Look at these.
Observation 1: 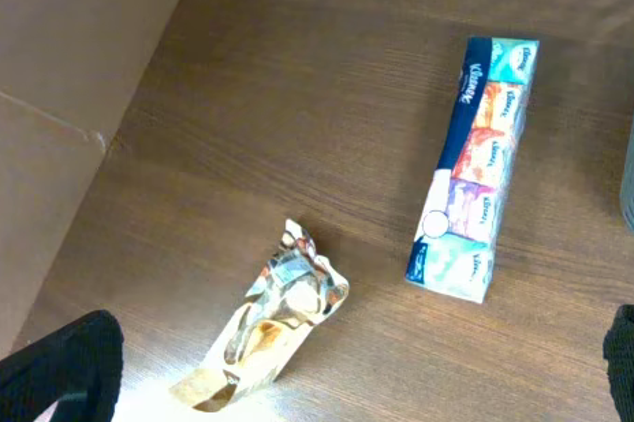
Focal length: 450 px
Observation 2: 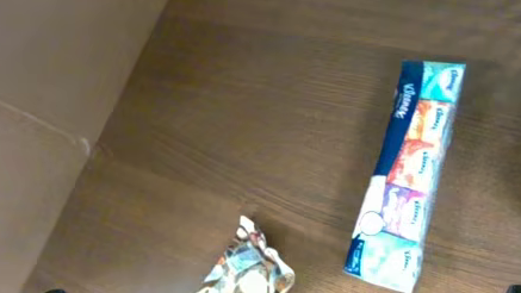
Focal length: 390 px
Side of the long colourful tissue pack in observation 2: right.
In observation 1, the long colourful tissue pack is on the right.
